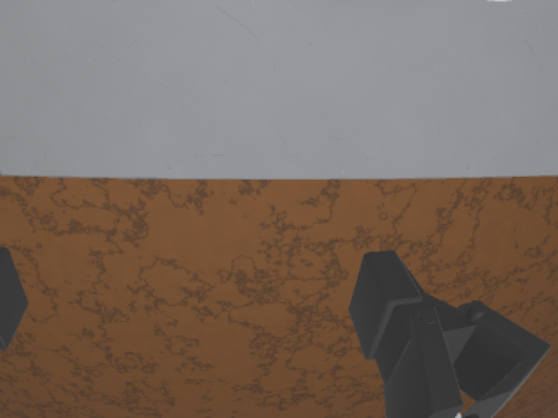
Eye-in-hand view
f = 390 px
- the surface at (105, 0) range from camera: 16.3 cm
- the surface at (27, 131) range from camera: 19.3 cm
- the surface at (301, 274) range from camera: 142.7 cm
